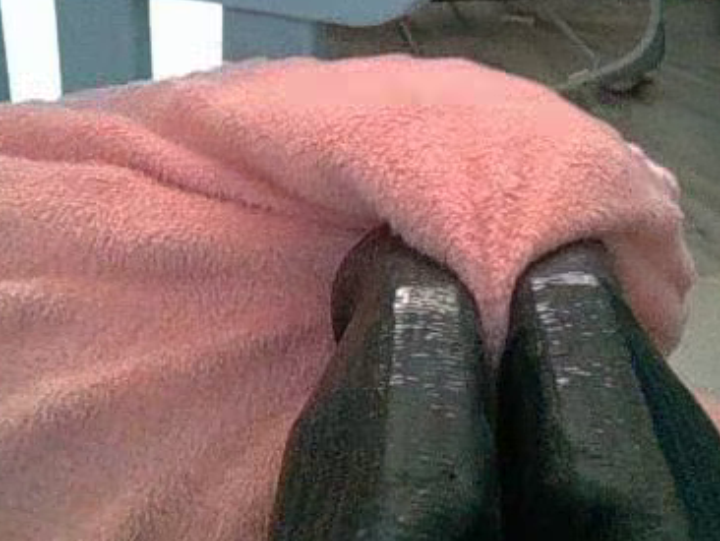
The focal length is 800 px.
Prompt: Please compute the straight-line distance between the pillow at (x=75, y=317) and the spot at (x=522, y=508). Give it in centimeters.
Response: 7.0 centimeters

Prompt: Between the spot at (x=164, y=392) and the spot at (x=56, y=479), what's the distance, in centimeters?
Response: roughly 1.5 centimeters

Prompt: depth of the pillow at (x=75, y=317)
Give it in centimeters.
Response: I'd say 11.0 centimeters.

